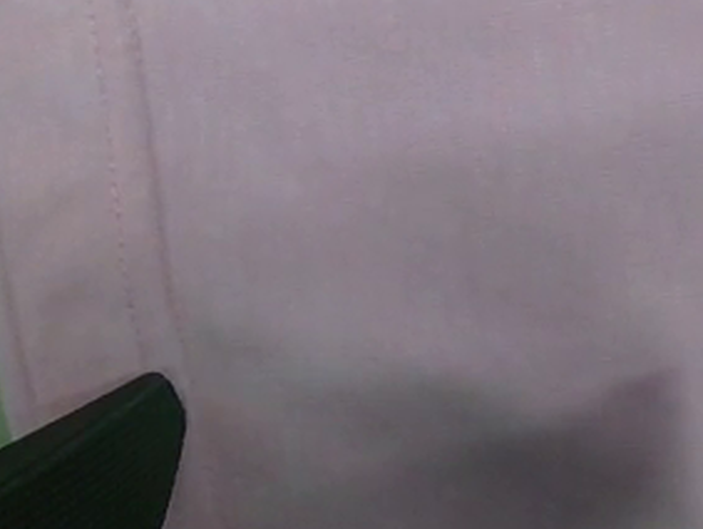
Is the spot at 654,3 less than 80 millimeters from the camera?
no
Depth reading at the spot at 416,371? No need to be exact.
159 millimeters
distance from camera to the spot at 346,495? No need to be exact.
159 millimeters
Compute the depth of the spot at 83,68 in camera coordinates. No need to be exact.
160 millimeters
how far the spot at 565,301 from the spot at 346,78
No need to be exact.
51 millimeters
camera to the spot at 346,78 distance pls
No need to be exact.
160 millimeters
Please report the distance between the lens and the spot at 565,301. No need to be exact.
159 millimeters
